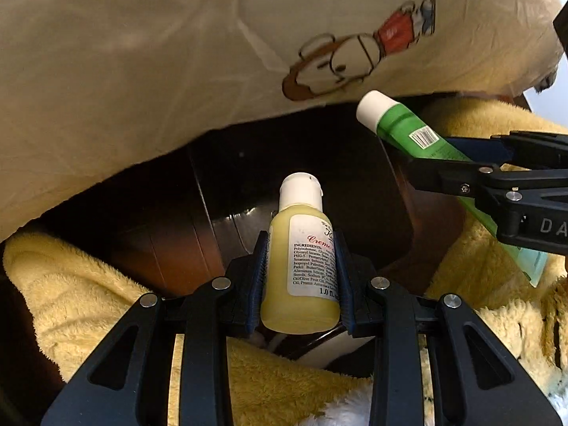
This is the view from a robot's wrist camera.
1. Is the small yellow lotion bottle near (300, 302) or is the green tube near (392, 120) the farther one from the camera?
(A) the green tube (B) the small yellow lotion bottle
A
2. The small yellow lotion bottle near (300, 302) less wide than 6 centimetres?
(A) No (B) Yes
B
